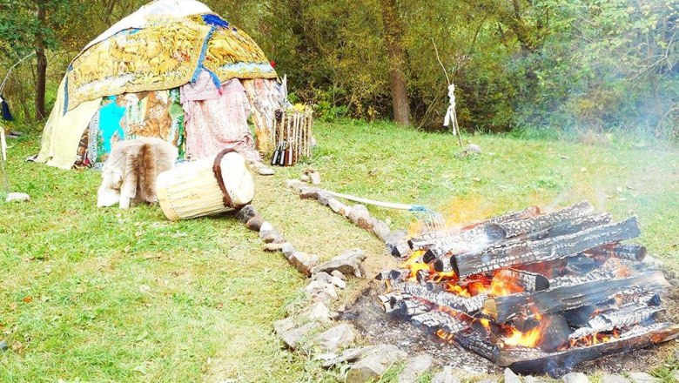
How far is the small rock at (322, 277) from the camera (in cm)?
470.7
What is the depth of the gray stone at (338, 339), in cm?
365.2
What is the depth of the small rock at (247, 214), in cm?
658.2
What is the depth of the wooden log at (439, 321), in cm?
391.6
